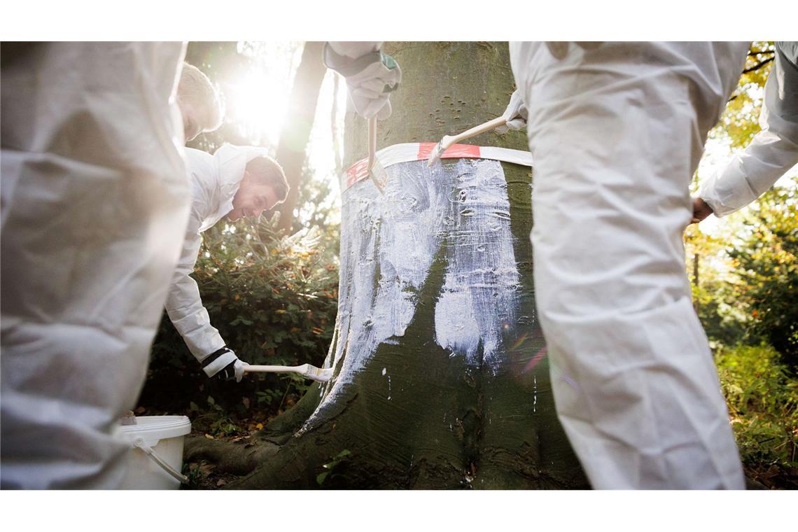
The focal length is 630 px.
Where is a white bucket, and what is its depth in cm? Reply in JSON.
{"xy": [155, 452], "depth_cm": 183.2}
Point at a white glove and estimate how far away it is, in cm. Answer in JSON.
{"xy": [367, 80], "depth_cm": 147.1}
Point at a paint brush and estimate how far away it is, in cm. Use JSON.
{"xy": [295, 369], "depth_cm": 243.2}
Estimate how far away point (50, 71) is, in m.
0.960
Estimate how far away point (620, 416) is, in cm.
101.7
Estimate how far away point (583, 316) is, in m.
1.029
